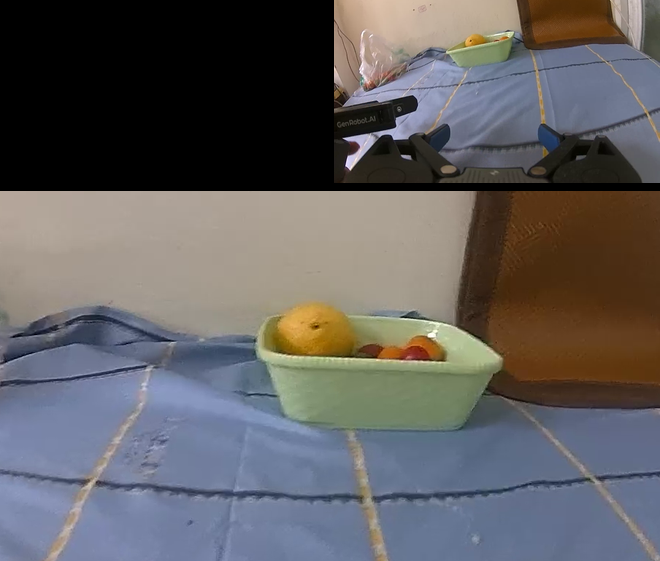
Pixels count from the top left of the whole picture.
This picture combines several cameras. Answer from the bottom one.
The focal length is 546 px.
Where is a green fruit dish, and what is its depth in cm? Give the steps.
Location: (374, 391)
Endpoints: (268, 370), (492, 375)
Size in pixels = √((492 − 268)² + (375 − 370)²) = 224 px
Real size ≈ 15.2 cm
Depth = focal length × real size / size in pixels = 546 × 15.2 / 224 = 37.0 cm
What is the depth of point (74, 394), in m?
0.404
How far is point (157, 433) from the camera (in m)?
0.351
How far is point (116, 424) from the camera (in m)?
0.359
